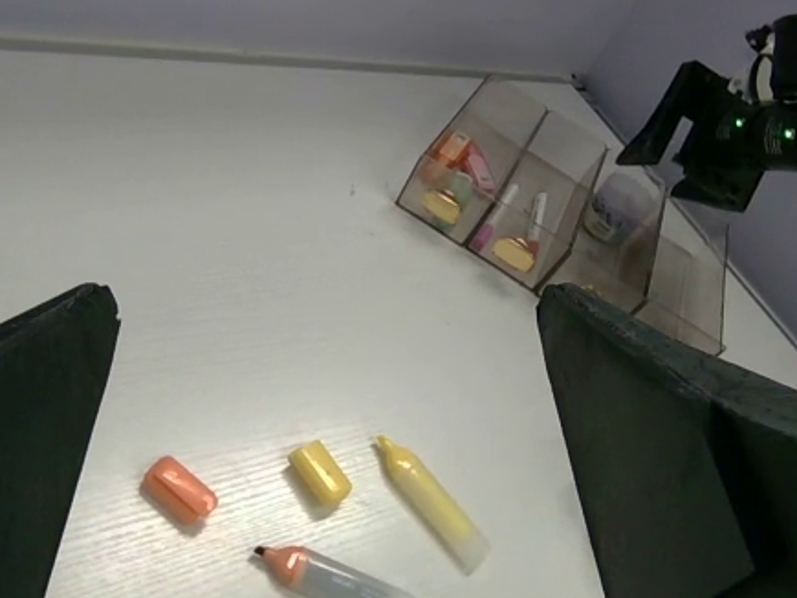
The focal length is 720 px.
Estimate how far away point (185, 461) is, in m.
0.442
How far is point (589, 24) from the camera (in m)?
0.994
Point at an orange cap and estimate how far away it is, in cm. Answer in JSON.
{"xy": [187, 501], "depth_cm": 41.1}
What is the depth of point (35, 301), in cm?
47.8
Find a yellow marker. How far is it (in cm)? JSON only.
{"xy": [407, 470], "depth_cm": 48.3}
